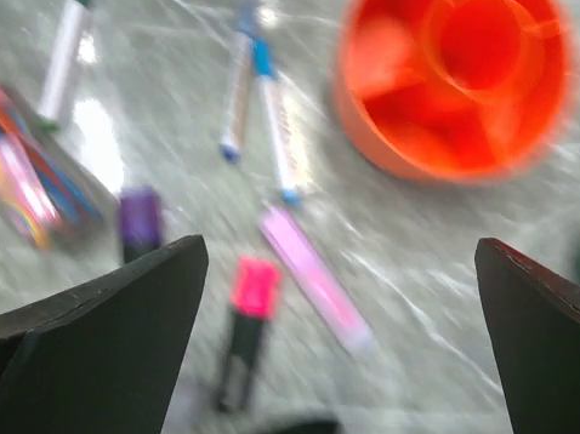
Prompt: Operator check: the purple-capped marker seen at (140, 203) left or right of TCP?
Response: Left

Prompt: How far does the orange organiser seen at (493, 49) sit from the gripper fingertips?
Response: 7.9in

Prompt: Which is nearer the gripper, the blue-capped white pen seen at (263, 63) or the pink-capped marker seen at (279, 228)?
Response: The pink-capped marker

Prompt: In gripper-forward terms, how far away is the purple-capped marker seen at (140, 203) from the tips?
Response: 4.5in

